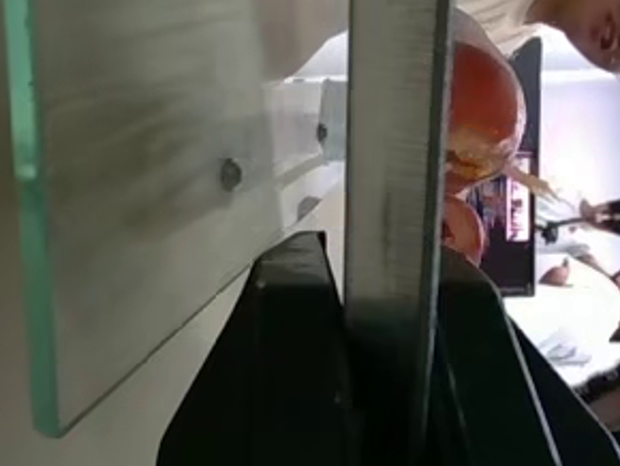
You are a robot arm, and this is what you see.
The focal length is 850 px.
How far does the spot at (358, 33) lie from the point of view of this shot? The depth is 0.062 metres.
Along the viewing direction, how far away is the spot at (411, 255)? I'd estimate 0.065 metres.
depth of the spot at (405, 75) The spot at (405, 75) sits about 0.061 metres away.
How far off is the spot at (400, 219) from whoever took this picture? Approximately 0.064 metres.
